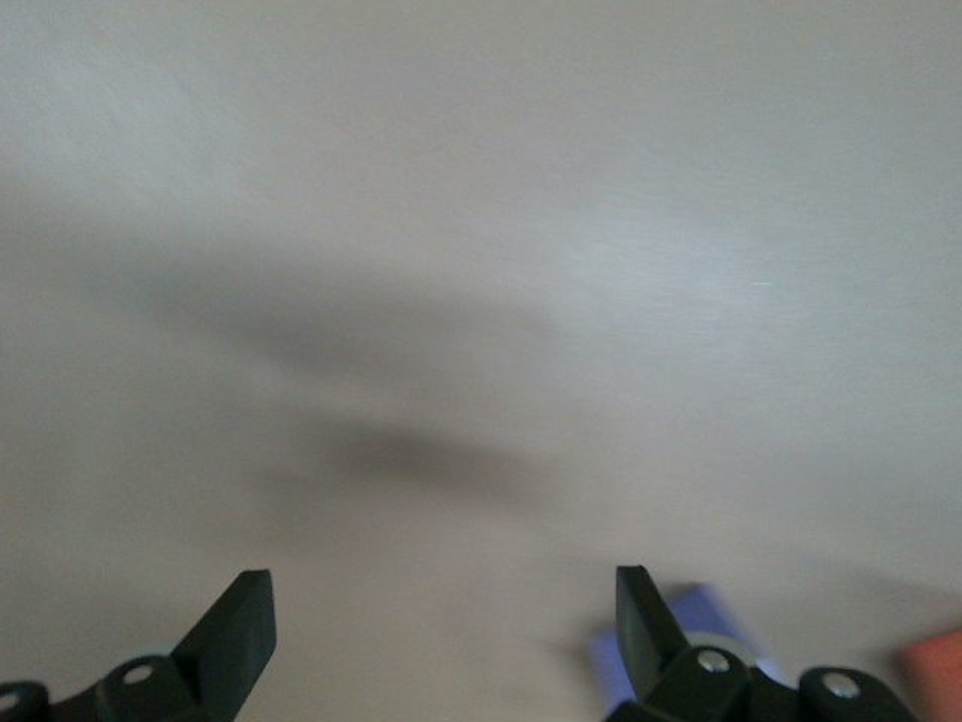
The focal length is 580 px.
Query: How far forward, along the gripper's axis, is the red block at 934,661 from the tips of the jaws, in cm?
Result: about 8.4 cm
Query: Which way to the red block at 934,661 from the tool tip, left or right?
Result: right
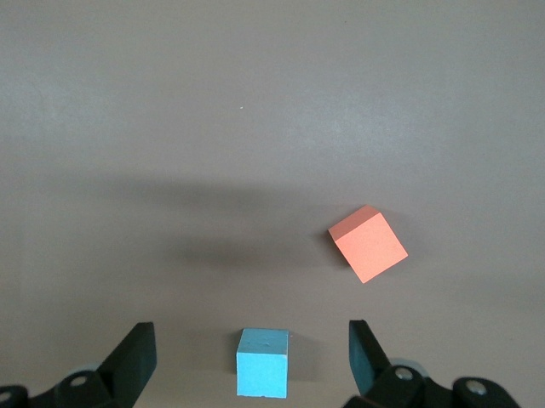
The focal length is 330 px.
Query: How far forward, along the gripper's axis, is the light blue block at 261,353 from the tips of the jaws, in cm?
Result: about 21.8 cm
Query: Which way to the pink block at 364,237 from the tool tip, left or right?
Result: right
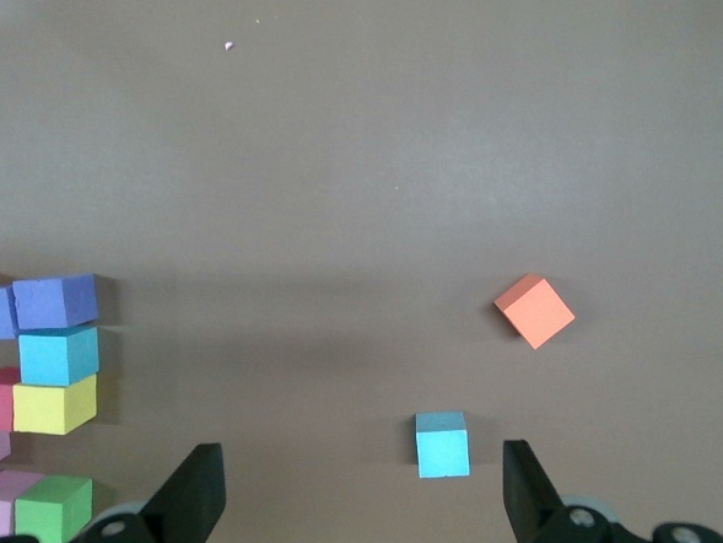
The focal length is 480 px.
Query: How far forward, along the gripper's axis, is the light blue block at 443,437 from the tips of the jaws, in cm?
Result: about 38.8 cm
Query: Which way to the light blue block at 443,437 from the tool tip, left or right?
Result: right
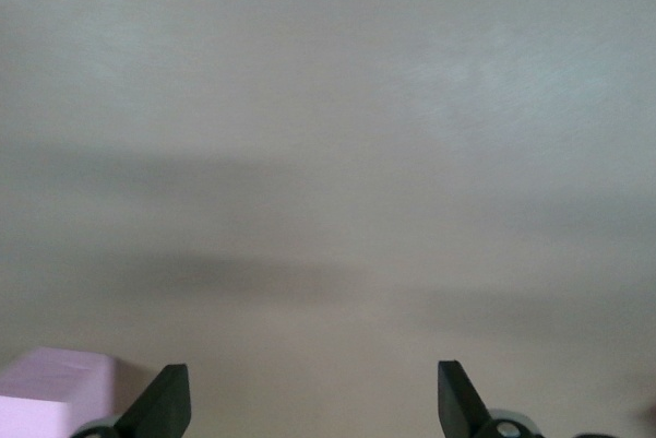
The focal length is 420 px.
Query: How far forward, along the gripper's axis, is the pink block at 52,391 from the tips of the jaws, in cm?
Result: about 12.3 cm
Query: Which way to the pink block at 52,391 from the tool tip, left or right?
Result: left
